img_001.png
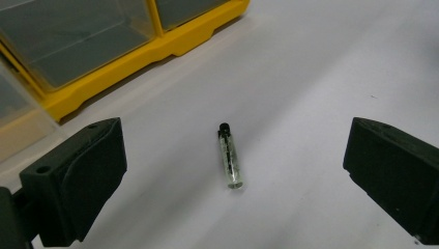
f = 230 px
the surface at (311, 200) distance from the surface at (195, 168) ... 8.0 cm
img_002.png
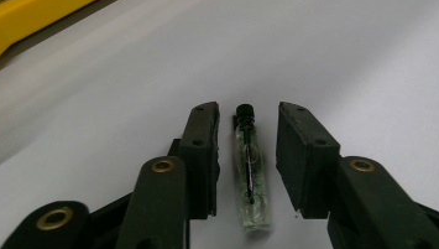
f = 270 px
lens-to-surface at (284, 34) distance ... 15.0 cm
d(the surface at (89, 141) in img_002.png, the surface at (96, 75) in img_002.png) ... 3.8 cm
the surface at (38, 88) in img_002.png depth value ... 14.2 cm
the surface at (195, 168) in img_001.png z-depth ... 16.0 cm
